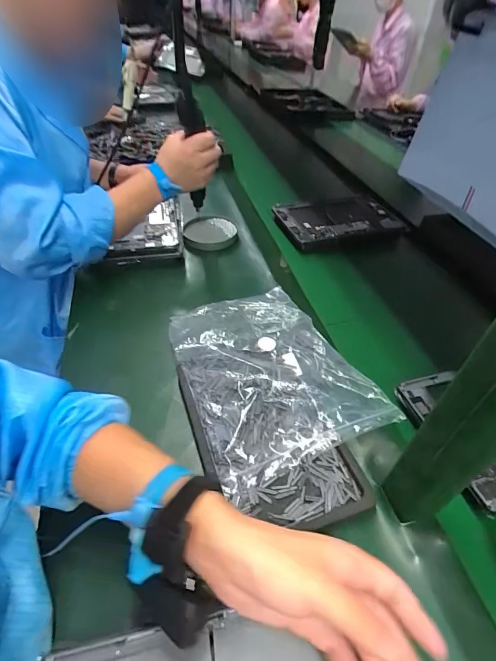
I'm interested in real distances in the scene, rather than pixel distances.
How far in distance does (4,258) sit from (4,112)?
197 mm

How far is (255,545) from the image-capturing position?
0.743ft

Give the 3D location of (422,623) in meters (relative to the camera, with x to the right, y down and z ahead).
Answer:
(0.111, 0.186, 0.231)

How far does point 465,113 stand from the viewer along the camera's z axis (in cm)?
76.9

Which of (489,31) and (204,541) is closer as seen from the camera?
(204,541)

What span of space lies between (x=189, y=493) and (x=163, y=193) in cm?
51.9

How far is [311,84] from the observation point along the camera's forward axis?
1.860m

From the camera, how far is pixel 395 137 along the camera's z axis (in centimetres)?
126.7

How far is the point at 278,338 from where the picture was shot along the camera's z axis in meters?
0.515

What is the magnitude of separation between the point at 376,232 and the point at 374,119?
84.7 cm

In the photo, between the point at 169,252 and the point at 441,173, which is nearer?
the point at 169,252

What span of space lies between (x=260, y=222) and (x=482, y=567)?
2.242ft

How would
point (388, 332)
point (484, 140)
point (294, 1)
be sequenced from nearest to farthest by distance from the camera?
point (388, 332), point (484, 140), point (294, 1)

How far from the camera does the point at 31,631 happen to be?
10.78 inches

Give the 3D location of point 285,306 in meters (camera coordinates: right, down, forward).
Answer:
(0.060, -0.039, 0.586)

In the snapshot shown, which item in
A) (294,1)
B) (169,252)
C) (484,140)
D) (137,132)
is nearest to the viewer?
(169,252)

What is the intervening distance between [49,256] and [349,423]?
0.479 meters

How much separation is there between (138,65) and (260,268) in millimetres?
1056

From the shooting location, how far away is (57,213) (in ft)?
1.724

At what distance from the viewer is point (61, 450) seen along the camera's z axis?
11.78 inches

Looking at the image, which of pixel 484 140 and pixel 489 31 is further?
pixel 484 140

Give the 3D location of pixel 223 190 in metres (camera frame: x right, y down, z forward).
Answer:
(-0.059, -0.338, 0.880)

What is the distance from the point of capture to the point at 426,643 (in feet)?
0.743
